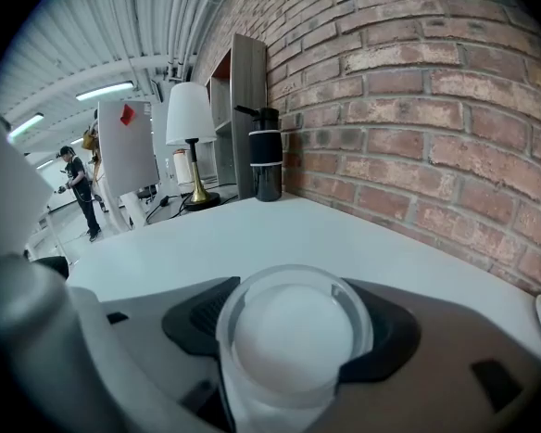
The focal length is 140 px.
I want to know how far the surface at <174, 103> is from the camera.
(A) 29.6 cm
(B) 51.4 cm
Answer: (A) 29.6 cm
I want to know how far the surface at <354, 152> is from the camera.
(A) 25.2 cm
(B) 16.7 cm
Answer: (A) 25.2 cm
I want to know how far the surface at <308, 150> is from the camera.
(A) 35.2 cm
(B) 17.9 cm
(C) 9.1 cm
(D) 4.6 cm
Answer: (A) 35.2 cm
